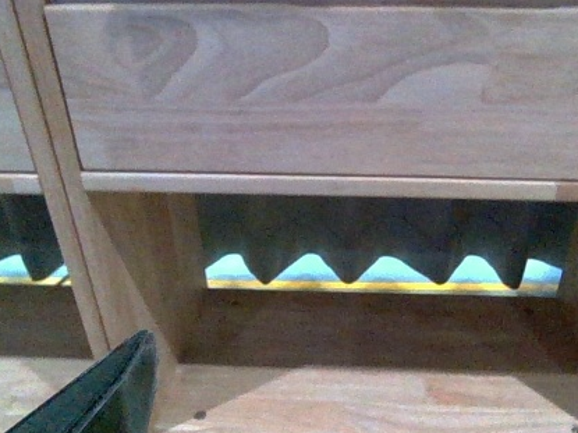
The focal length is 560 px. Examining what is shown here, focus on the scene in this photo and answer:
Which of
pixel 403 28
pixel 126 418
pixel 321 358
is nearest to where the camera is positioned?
pixel 126 418

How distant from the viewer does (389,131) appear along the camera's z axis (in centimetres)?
43.8

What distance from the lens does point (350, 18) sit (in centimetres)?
39.6

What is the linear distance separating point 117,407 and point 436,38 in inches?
14.54

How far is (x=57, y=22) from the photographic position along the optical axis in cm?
42.9

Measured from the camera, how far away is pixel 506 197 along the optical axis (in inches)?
18.05

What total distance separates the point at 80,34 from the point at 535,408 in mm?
657

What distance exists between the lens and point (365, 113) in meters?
0.432

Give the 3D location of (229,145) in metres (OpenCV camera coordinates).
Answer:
(-0.048, -0.058, 0.464)

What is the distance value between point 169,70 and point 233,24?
63mm

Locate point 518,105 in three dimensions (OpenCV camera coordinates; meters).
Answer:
(0.176, -0.086, 0.414)

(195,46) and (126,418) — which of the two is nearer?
(126,418)

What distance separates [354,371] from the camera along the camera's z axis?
0.760m

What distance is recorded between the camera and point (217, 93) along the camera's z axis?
439 mm

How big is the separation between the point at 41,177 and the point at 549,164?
0.434m

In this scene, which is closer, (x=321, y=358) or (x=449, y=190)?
(x=449, y=190)

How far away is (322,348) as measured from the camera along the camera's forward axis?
79.8cm

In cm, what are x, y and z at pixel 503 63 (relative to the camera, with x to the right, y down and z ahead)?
(15.7, -11.2, 39.7)

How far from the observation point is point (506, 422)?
0.664m

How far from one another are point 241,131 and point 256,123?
1.5 cm

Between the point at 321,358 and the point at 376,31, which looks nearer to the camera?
the point at 376,31

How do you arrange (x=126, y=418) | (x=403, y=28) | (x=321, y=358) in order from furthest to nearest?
(x=321, y=358), (x=403, y=28), (x=126, y=418)

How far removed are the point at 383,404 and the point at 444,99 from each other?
0.439m
